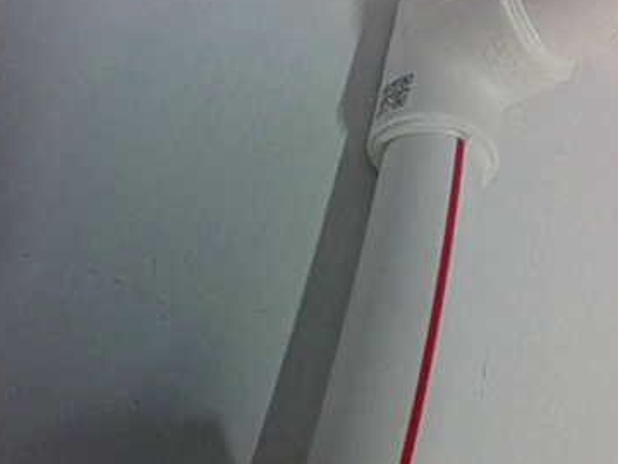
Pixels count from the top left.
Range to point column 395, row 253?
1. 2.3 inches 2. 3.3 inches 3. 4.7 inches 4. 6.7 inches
3
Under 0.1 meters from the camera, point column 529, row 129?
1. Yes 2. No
2
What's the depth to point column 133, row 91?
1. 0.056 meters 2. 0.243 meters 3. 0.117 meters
3
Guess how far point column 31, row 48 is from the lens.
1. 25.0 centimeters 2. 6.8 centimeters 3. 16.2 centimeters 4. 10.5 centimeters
4
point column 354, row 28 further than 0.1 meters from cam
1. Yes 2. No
1
